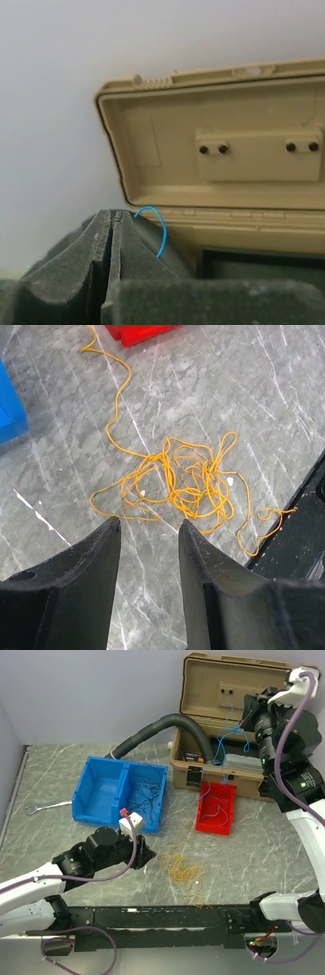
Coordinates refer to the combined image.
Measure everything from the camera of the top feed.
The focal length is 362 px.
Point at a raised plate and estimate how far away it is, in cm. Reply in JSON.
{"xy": [258, 154], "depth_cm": 52.5}
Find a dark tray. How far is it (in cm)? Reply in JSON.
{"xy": [300, 270], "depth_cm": 57.7}
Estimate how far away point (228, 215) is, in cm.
58.7
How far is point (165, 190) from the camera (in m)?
0.640
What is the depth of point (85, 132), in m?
0.597
